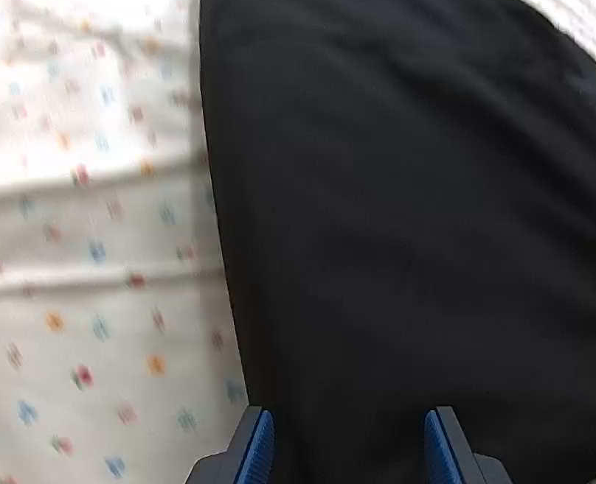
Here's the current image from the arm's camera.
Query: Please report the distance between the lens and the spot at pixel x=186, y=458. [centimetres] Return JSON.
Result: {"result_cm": 14.1}
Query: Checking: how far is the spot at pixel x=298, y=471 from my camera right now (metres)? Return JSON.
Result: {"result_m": 0.123}
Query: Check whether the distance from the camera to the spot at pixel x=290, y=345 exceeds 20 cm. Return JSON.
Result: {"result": false}
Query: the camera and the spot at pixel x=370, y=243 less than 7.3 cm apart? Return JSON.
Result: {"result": false}
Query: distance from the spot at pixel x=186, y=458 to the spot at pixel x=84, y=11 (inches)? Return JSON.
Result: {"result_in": 9.3}
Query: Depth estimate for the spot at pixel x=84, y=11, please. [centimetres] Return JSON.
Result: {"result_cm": 21.4}
